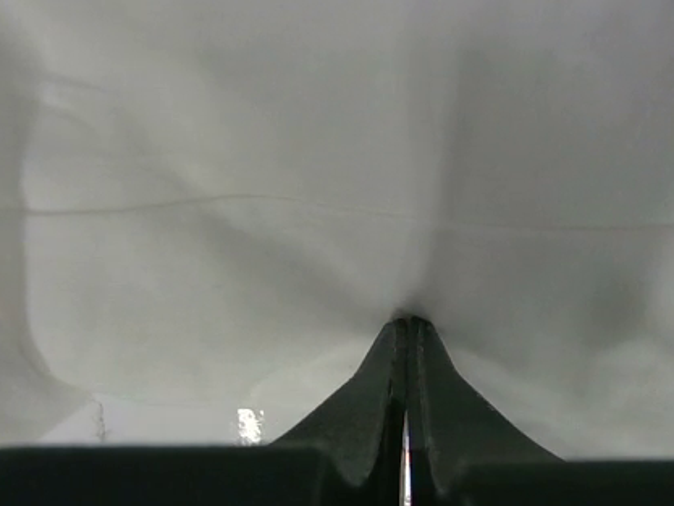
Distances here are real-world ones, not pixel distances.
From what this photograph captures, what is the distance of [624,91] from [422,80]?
0.119ft

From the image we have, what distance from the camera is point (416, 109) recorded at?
0.121m

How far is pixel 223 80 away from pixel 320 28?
0.026 meters

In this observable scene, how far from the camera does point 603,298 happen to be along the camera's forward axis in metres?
0.128

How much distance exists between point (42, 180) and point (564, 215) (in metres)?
0.129

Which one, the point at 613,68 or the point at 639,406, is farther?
the point at 639,406

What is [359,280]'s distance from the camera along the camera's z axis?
147 mm

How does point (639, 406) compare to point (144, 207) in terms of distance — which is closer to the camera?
point (639, 406)

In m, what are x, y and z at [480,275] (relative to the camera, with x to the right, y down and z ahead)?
(0.031, 0.005, 0.135)

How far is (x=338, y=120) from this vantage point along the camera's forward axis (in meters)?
0.129

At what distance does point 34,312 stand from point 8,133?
2.37 inches

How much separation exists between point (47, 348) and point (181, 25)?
0.123m

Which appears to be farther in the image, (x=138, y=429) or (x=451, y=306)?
(x=138, y=429)

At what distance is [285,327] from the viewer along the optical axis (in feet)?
0.542

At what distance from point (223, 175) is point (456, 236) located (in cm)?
5.4

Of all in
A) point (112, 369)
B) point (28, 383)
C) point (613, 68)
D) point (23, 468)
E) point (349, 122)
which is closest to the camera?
point (23, 468)

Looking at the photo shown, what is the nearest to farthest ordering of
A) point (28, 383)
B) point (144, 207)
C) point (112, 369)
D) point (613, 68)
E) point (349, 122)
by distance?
point (613, 68)
point (349, 122)
point (144, 207)
point (112, 369)
point (28, 383)

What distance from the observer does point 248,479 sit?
3.4 cm

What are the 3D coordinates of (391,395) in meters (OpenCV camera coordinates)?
(0.009, 0.022, 0.097)

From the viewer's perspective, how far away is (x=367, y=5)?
114 millimetres

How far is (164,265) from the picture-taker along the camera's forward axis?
0.168 m

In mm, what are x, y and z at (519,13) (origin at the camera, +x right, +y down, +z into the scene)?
(31, -41, 105)

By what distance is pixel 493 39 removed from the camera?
109 millimetres
